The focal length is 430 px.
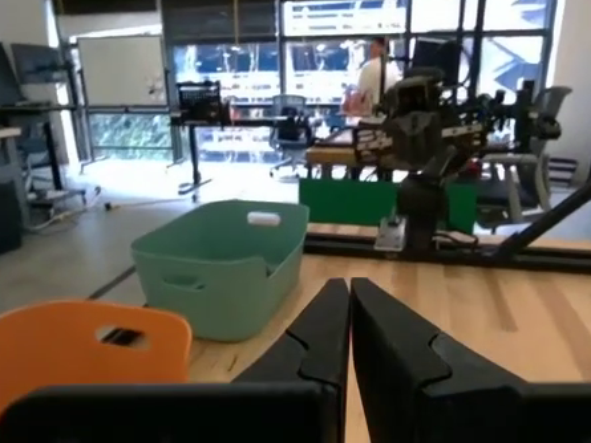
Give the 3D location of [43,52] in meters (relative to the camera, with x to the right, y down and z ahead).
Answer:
(-2.165, -1.453, 3.733)

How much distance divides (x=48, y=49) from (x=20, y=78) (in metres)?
0.391

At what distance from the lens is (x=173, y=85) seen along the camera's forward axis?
16.122 feet

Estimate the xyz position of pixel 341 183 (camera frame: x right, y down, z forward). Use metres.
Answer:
(0.219, -0.177, 2.022)

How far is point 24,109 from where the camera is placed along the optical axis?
11.578 ft

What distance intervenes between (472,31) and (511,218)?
9.422ft

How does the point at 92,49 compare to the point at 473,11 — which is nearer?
the point at 473,11

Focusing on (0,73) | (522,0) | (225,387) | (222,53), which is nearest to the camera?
(225,387)

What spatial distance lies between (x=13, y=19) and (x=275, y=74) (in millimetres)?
2816

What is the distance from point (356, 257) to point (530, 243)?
0.334 meters

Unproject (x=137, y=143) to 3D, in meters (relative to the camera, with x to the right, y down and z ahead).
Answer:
(-1.861, -0.915, 5.123)

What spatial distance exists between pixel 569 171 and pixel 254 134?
336.4cm

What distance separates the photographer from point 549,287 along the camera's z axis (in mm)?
675

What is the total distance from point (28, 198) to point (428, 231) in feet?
13.145

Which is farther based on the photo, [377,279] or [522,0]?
[522,0]

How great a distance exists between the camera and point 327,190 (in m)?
2.047

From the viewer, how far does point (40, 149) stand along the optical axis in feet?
13.230

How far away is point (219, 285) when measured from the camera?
507 millimetres

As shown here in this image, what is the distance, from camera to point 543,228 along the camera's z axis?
71.4cm

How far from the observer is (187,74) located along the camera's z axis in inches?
193.92

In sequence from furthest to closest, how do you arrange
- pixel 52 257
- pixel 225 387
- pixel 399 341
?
pixel 52 257 → pixel 399 341 → pixel 225 387

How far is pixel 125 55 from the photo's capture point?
4.926 meters
